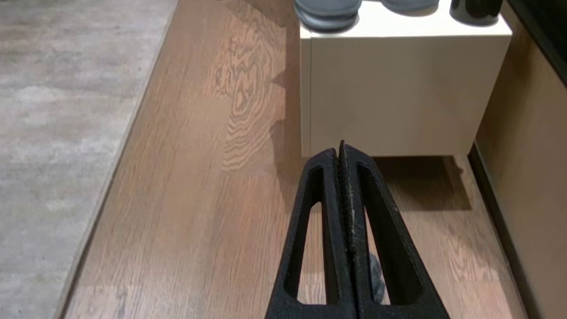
Prompt: In this photo, does the spot at pixel (160, 77) lie less than 8 ft from the point the shot was taken from? (Y/N)
Response: Y

Prompt: In this photo, does the spot at pixel (460, 111) lie less than 2 ft from the point the shot was taken from? (Y/N)
Response: N

Prompt: In this photo, does the spot at pixel (249, 234) lie less than 2 ft from the point the shot was taken from? (Y/N)
Response: N

Prompt: In this photo, does the spot at pixel (522, 100) lie less than 5 ft from the point the shot was taken from? (Y/N)
Response: Y

Prompt: In this photo, does the spot at pixel (112, 120) lie less than 9 ft from the point the shot was taken from? (Y/N)
Response: Y

Prompt: In this photo, does the spot at pixel (34, 112) lie less than 2.3 ft from the point the shot was taken from? (Y/N)
Response: N

Prompt: Please give distance of the spot at pixel (136, 27) from the spot at pixel (249, 234). No need to be exact.
Response: About 3 ft

